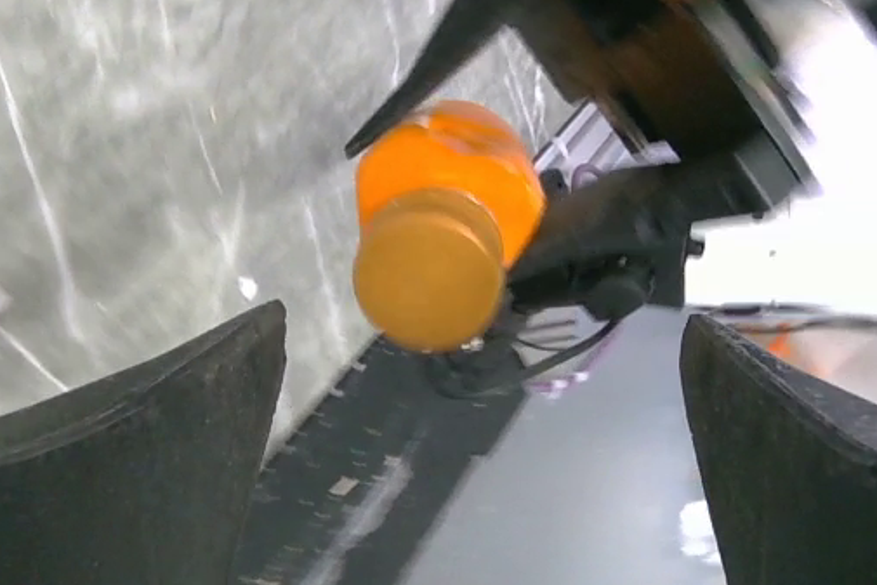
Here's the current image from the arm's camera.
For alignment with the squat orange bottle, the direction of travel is left.
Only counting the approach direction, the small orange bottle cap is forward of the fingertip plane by 24 mm.
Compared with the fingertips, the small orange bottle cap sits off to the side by 15 mm to the left.
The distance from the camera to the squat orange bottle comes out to 196 mm.
